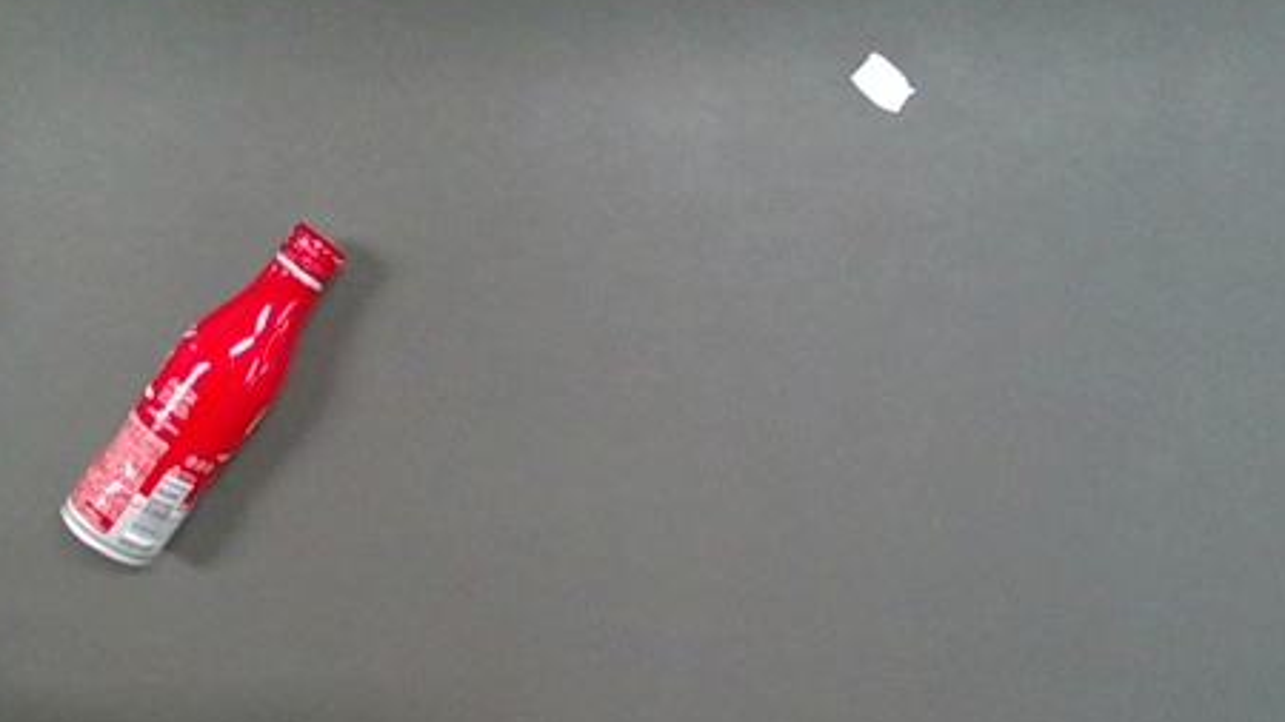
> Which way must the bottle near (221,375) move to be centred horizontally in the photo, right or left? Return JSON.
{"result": "right"}
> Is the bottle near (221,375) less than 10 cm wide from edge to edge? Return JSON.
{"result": true}
